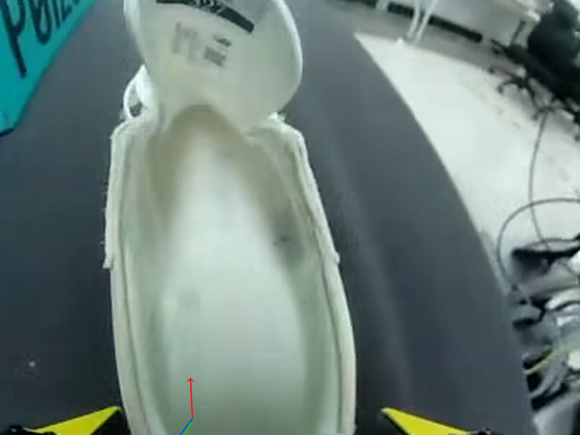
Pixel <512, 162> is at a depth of 1.85 m.
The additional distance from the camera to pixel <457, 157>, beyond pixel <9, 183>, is 1.47 m.
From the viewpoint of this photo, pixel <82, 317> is 0.17 m away.
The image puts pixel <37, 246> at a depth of 0.19 m.
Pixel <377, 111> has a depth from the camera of 0.34 m.
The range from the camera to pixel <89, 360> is 0.15 m.
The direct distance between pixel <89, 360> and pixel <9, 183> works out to 0.16 m.
